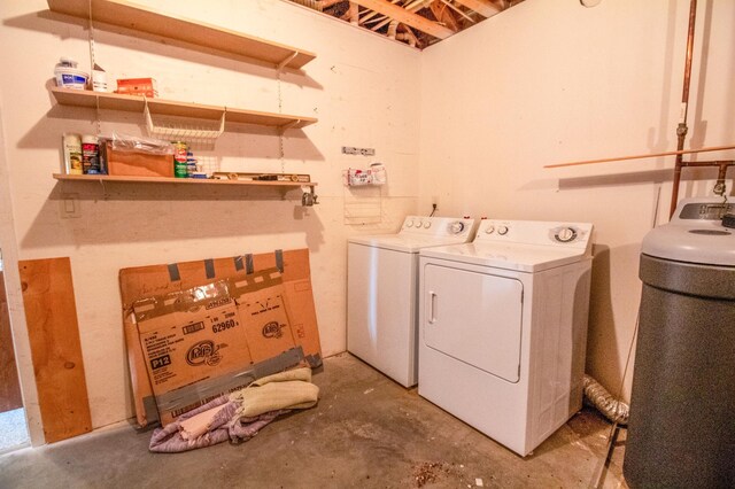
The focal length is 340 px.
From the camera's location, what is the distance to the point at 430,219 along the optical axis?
9.07 ft

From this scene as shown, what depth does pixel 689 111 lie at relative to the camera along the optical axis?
1700 mm

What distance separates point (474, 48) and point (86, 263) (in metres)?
2.89

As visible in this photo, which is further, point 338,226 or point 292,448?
point 338,226

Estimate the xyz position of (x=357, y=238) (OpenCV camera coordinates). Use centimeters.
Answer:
(-8, -5, 266)

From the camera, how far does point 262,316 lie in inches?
88.7

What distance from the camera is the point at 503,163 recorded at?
248 cm

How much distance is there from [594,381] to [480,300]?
0.93m

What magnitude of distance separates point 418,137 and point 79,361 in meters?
2.84

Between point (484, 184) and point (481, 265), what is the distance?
3.64 feet

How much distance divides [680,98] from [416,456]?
2192mm

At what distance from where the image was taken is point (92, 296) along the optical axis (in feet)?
6.02

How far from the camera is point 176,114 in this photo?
196 centimetres

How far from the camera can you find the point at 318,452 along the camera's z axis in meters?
1.69

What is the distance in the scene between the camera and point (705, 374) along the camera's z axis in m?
1.12

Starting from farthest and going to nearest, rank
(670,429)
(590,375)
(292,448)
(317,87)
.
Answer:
(317,87), (590,375), (292,448), (670,429)

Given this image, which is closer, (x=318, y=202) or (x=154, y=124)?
(x=154, y=124)

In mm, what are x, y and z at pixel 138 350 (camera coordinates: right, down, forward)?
(-1241, 575, 1866)

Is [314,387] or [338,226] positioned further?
[338,226]

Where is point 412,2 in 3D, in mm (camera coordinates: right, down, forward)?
(323, -1721, 2453)

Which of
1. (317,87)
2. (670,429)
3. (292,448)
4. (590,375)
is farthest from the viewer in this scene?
(317,87)

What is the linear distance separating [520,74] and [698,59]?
909mm

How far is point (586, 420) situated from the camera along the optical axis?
1.91 m
